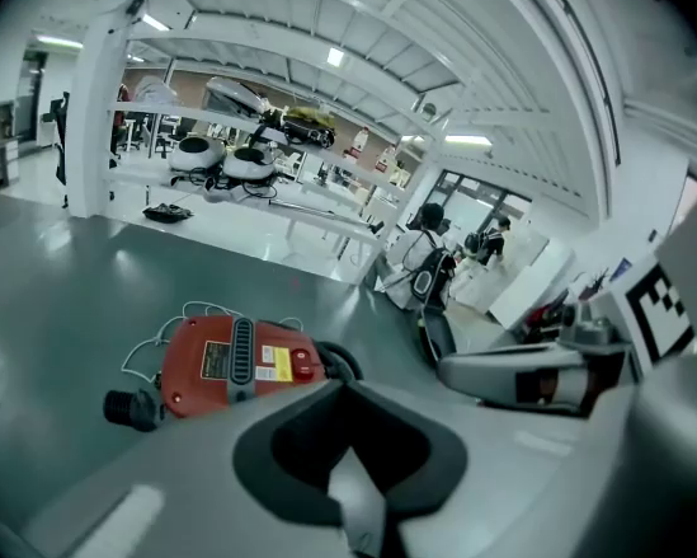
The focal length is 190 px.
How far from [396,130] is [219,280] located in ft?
5.347

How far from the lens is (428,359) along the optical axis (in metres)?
1.121

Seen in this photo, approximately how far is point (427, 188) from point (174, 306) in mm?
6718

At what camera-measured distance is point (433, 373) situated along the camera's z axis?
41.71 inches

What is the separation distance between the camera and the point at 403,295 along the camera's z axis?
55.81 inches

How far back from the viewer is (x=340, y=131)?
4675 millimetres

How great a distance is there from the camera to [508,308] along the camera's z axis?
263.2cm

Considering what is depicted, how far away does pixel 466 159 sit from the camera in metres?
4.427

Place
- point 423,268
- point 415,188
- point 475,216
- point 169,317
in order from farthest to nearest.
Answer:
point 475,216 > point 423,268 > point 415,188 > point 169,317

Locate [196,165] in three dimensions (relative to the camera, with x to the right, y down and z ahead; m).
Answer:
(-0.842, -0.643, 0.806)

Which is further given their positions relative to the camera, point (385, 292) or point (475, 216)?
point (475, 216)

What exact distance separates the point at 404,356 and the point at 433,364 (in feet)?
0.698

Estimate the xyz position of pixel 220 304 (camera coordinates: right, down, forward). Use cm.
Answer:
(-58.0, 11.3, 76.1)

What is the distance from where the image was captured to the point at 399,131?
1.278 meters

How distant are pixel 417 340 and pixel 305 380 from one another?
1.148m

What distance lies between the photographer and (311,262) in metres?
1.629

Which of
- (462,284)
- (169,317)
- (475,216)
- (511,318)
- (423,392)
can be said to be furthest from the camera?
(475,216)

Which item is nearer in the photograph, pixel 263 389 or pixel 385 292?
pixel 263 389

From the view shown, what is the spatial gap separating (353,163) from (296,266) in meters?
0.837

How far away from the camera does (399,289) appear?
1427 millimetres

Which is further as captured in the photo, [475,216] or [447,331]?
[475,216]

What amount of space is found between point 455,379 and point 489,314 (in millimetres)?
3727

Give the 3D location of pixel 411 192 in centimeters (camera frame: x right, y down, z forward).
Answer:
(40.7, -55.2, 114.3)
